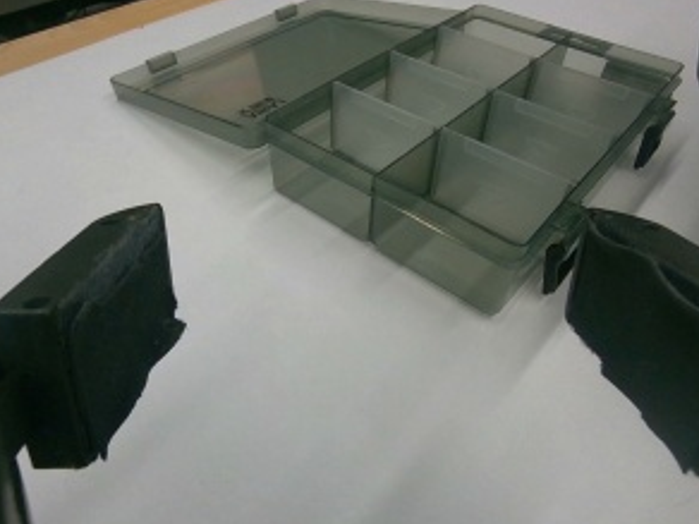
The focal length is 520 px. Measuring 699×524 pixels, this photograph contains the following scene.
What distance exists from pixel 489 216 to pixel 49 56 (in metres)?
0.371

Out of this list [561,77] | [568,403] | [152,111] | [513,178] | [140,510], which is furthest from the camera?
[152,111]

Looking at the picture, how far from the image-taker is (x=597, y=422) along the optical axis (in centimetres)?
18.3

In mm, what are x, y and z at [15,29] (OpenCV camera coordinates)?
(-988, -687, 1493)

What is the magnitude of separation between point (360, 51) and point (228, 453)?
12.19 inches

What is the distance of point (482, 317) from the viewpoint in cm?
21.4

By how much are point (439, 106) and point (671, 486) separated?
0.204 meters

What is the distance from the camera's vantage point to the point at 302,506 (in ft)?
0.524

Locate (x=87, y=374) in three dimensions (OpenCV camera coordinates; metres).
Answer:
(-0.036, 0.016, 0.071)

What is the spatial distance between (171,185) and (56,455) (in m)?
0.214

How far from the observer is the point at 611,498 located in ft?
0.540

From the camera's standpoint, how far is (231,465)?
0.168 m

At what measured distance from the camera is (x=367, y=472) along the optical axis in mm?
168

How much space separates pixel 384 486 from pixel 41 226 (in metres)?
0.197

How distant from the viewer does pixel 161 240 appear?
0.304 feet

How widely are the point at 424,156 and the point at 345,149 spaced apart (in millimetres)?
59

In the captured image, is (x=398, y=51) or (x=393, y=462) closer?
(x=393, y=462)

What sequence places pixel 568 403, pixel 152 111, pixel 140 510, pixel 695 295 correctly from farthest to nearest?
1. pixel 152 111
2. pixel 568 403
3. pixel 140 510
4. pixel 695 295

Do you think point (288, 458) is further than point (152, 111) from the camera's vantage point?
No

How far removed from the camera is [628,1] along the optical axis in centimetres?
47.5

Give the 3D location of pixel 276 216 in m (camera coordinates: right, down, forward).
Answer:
(-0.036, -0.022, 0.254)

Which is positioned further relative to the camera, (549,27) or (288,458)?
(549,27)

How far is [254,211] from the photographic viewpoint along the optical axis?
256 mm
